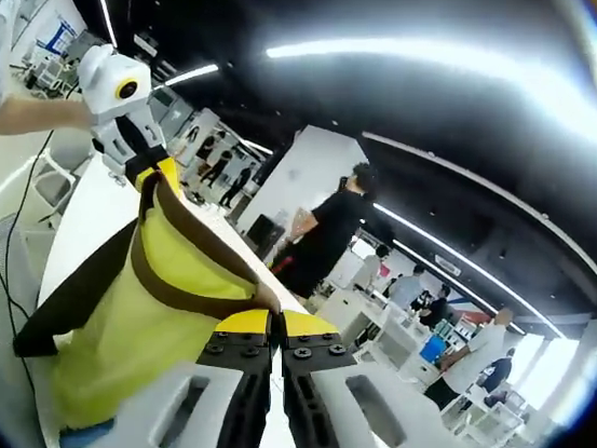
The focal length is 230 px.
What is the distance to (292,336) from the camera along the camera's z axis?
86 mm

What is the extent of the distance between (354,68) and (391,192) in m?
2.713

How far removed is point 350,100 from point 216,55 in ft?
8.177

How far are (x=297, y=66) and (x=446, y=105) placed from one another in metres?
1.814

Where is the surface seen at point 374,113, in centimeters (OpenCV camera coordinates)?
(94.5, -131.4, 244.2)

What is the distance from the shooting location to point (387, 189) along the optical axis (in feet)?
13.473

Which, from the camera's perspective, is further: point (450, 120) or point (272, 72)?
point (272, 72)

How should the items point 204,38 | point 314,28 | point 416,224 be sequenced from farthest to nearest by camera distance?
point 416,224 → point 204,38 → point 314,28

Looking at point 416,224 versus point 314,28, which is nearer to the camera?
point 314,28

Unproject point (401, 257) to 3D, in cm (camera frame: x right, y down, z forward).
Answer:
(272.5, 90.5, 560.0)

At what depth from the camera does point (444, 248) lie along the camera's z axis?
4.243 m

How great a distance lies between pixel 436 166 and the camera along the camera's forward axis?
2.513 m

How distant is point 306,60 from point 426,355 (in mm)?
3460

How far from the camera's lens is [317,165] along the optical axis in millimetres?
3197

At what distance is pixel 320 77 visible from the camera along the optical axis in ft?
7.722

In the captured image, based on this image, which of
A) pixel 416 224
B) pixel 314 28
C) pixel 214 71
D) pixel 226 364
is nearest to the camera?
pixel 226 364

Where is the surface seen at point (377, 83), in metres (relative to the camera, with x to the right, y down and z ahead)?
(0.851, -1.424, 1.940)

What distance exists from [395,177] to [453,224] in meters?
1.388

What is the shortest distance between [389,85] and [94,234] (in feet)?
8.227

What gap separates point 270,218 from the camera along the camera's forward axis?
3014 millimetres

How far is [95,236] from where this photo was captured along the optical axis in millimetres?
476

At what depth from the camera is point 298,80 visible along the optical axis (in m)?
2.637
